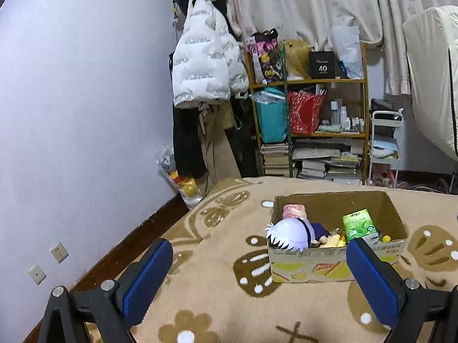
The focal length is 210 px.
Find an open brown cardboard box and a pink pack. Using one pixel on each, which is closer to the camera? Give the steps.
Open brown cardboard box: at (393, 221), depth ≈ 33.7 cm
Pink pack: at (294, 211), depth ≈ 40.8 cm
Depths: 33.7 < 40.8
Answer: open brown cardboard box
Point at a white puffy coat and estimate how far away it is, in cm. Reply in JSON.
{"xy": [203, 64], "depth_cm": 86.7}
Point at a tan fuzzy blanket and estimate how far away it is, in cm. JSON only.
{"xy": [229, 341], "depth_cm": 25.9}
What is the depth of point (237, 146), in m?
1.354
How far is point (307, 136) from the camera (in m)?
1.202
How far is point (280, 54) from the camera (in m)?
1.043
